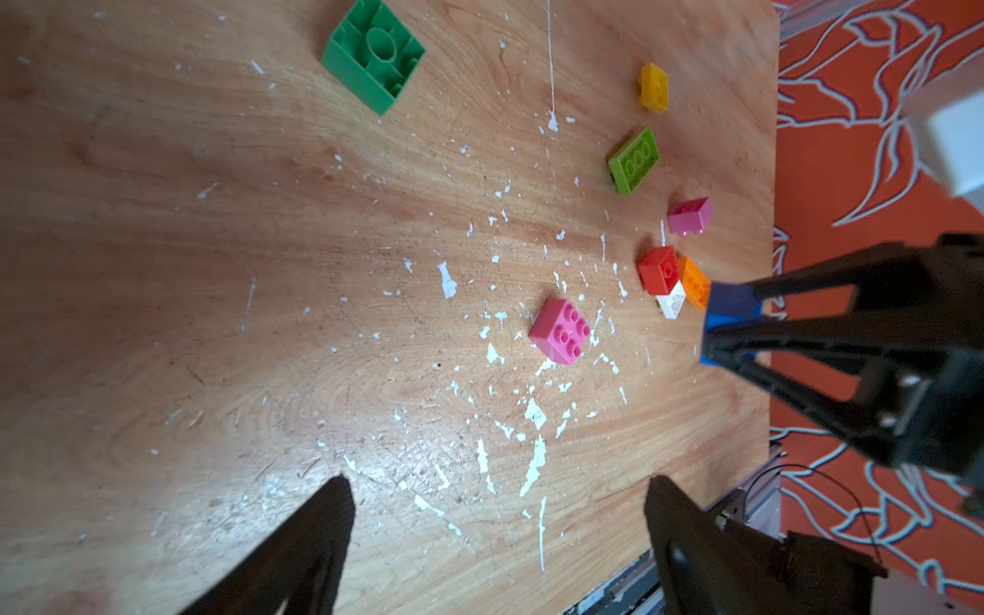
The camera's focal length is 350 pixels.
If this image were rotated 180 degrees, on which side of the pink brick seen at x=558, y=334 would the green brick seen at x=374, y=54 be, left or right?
Right
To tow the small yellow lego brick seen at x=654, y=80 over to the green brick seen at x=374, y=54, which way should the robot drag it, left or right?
Left
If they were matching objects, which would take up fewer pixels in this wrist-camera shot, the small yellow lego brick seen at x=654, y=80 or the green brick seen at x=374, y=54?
The small yellow lego brick
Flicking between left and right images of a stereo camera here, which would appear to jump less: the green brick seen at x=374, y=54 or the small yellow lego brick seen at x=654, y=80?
The small yellow lego brick
